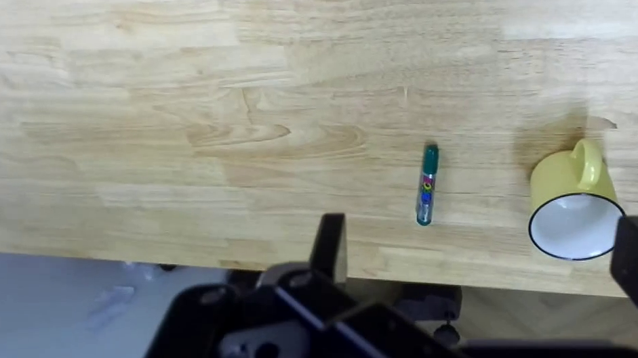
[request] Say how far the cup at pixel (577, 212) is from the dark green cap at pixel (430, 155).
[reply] 18.4 cm.
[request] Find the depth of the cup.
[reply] 57.9 cm.
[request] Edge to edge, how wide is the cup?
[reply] 8.9 cm.
